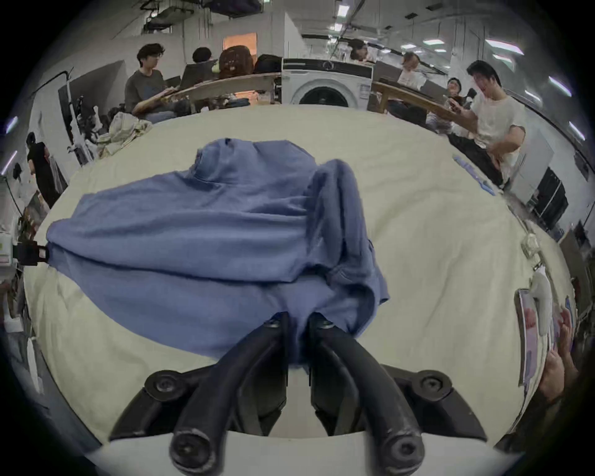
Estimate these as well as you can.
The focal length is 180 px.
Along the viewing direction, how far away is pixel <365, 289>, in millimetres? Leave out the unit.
118

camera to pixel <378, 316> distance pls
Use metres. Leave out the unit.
0.124

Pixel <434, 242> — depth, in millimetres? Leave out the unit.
169

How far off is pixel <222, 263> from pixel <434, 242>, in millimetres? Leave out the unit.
224

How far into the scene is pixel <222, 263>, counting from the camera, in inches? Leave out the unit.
5.0

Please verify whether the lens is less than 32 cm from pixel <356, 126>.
no

